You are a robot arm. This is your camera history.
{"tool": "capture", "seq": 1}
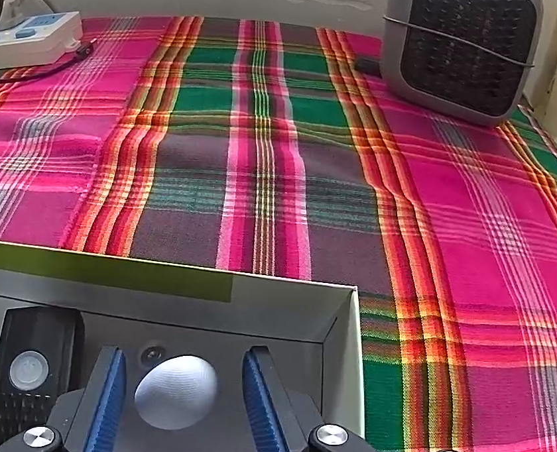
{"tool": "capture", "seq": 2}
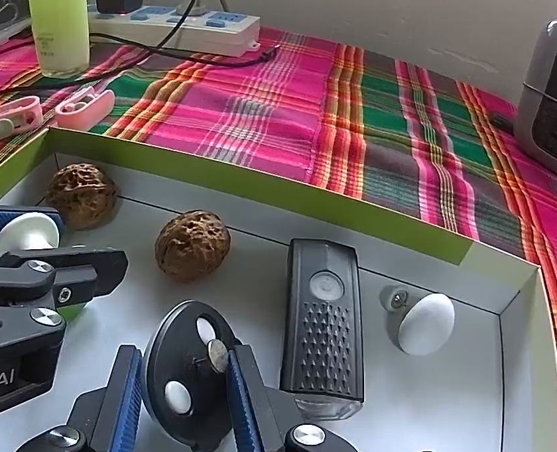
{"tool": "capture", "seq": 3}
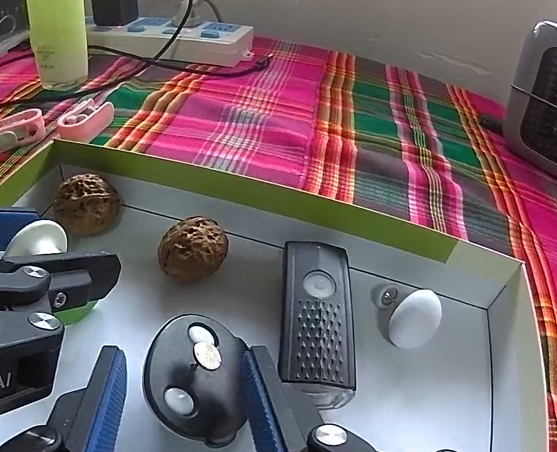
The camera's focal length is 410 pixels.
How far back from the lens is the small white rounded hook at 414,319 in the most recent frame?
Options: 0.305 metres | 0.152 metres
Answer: 0.152 metres
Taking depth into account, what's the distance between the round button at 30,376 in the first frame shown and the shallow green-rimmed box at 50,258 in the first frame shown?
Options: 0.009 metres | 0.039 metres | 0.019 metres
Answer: 0.039 metres
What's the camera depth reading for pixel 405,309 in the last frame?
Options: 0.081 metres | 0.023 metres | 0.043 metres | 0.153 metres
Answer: 0.153 metres
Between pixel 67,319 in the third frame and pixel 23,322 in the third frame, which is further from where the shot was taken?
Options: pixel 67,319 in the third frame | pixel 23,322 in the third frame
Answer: pixel 67,319 in the third frame
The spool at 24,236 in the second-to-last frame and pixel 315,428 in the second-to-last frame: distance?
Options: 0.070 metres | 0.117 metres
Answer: 0.117 metres
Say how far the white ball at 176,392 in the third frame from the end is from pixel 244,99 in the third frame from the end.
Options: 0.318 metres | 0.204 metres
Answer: 0.204 metres
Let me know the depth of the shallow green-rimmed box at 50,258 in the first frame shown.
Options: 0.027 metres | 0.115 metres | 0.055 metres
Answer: 0.115 metres
